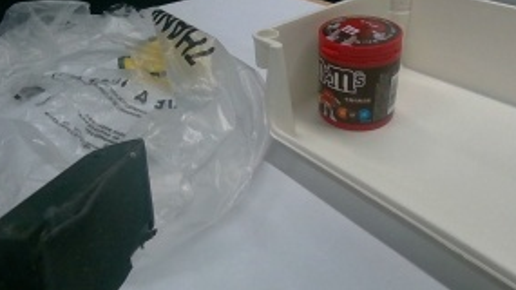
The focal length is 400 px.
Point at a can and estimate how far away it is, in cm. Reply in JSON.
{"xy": [361, 73], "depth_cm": 28.8}
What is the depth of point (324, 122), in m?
0.33
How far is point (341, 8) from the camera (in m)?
0.34
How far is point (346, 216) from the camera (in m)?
0.25
